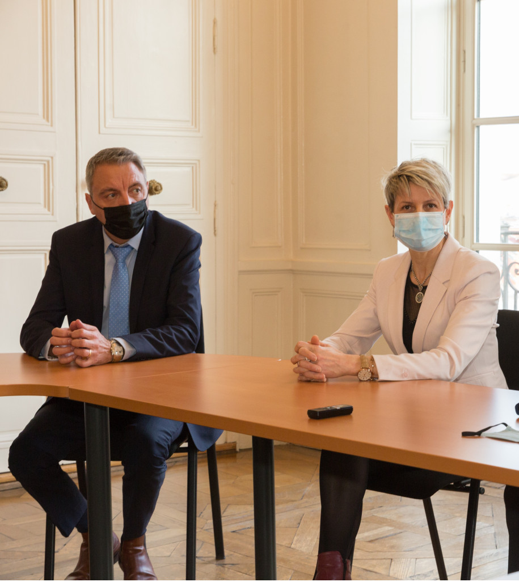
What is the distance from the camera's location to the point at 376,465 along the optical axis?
2014mm

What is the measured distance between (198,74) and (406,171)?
6.53ft

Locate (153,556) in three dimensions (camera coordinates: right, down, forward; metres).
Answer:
(-0.38, 0.94, 2.75)

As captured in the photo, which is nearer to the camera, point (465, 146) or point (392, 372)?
point (392, 372)

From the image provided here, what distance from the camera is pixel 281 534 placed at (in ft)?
9.62

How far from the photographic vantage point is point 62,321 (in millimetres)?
2555

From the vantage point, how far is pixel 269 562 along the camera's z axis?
1.66m

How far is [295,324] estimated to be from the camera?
4320 mm

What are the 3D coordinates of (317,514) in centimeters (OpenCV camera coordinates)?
(24, 92, 316)

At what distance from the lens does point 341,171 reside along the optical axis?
4000 millimetres

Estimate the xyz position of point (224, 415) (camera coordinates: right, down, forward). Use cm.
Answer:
(-7, 24, 150)

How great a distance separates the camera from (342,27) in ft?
12.9

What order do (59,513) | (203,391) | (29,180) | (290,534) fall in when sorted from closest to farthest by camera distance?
(203,391) < (59,513) < (290,534) < (29,180)

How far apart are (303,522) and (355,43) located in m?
2.32

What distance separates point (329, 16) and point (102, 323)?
2302mm

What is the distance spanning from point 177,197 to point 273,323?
892mm

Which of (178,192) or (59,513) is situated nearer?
(59,513)

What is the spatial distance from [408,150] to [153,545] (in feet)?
7.08

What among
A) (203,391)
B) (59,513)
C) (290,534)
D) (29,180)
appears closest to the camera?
(203,391)

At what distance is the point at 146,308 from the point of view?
2.47 metres

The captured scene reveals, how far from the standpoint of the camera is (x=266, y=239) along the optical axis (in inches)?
167

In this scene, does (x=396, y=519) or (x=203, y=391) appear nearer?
(x=203, y=391)

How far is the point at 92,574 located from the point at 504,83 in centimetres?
295
